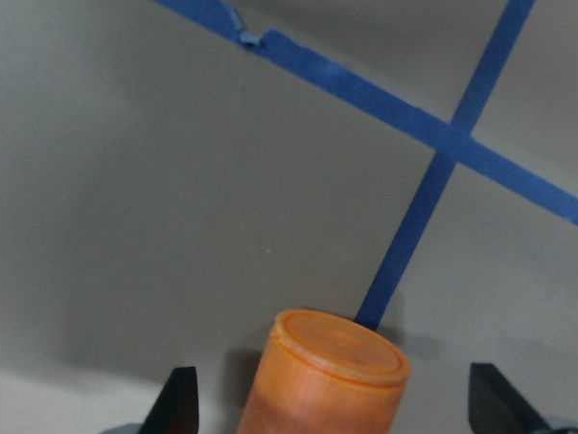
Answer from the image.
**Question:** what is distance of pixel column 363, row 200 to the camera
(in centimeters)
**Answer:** 17.9

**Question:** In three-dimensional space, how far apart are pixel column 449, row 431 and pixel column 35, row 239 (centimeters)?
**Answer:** 18.9

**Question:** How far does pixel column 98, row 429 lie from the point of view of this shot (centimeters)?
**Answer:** 17.4

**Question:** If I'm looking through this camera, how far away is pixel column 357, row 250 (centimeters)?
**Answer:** 18.1

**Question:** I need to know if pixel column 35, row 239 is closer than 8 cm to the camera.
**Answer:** no

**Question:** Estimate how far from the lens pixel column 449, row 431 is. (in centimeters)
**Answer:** 19.6

